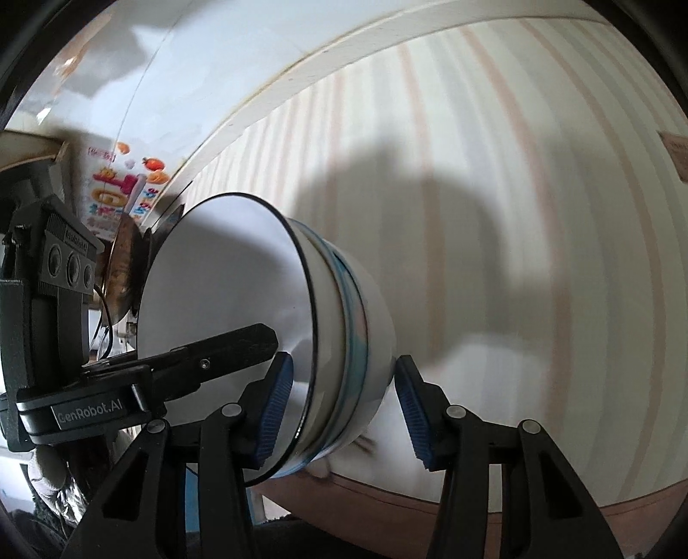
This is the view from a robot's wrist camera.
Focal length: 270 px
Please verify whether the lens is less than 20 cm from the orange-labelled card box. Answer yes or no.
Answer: I'd need a view that shows the orange-labelled card box, and this one doesn't.
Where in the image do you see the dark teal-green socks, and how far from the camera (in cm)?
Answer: I can't find the dark teal-green socks in this picture.
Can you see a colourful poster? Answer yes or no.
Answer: yes
